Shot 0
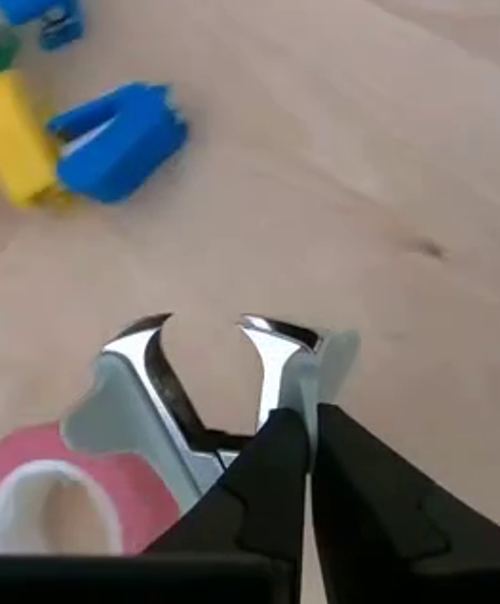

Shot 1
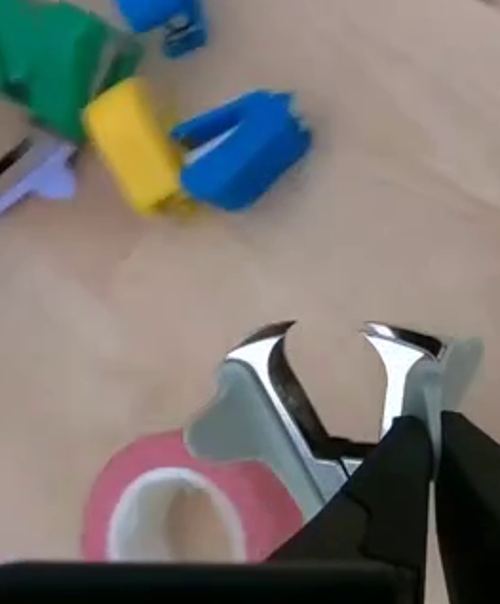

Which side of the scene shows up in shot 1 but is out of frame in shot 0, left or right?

Left

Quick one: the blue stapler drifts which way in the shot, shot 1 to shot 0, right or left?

Left

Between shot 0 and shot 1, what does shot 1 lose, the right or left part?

Right

